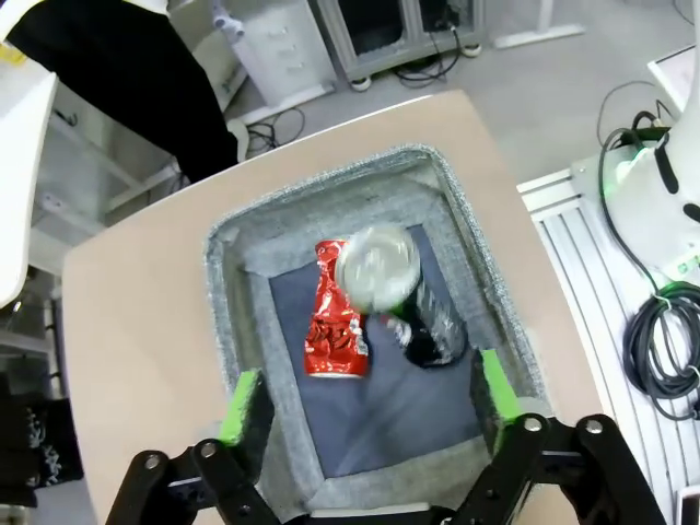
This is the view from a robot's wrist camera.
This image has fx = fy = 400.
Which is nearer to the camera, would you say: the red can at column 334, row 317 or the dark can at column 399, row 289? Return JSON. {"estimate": "dark can"}
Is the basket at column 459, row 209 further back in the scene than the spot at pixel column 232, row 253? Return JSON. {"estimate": false}
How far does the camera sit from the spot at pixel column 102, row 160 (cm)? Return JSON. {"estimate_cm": 132.9}
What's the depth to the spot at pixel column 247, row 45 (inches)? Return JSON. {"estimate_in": 47.7}
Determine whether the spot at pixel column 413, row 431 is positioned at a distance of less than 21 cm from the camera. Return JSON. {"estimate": false}
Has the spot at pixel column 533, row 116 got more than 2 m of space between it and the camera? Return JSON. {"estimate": false}
